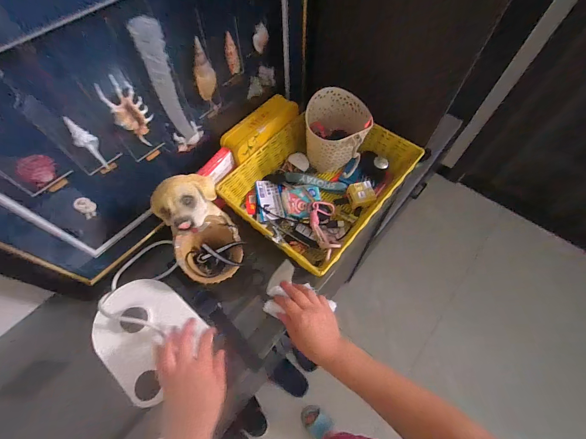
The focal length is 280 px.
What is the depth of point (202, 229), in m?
0.394
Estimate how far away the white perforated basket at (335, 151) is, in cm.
55.9
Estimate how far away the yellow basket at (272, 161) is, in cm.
56.1
